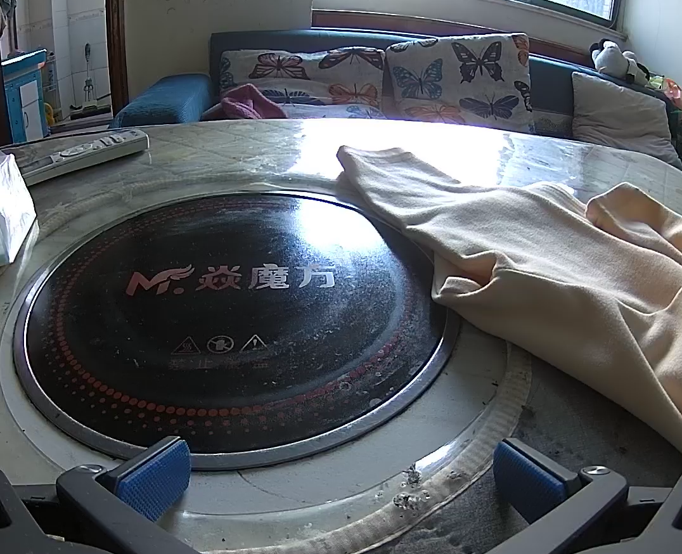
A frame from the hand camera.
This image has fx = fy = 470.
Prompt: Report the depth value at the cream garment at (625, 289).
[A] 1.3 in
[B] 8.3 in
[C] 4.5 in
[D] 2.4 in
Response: [B] 8.3 in

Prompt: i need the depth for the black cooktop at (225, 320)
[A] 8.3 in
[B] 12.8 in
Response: [A] 8.3 in

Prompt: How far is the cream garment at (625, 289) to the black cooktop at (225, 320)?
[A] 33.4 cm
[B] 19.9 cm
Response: [B] 19.9 cm

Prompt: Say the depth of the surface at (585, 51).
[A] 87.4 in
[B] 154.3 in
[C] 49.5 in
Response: [A] 87.4 in

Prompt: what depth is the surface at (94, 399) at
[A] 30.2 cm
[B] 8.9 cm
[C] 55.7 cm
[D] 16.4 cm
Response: [D] 16.4 cm

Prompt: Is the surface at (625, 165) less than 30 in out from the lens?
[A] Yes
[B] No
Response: [A] Yes

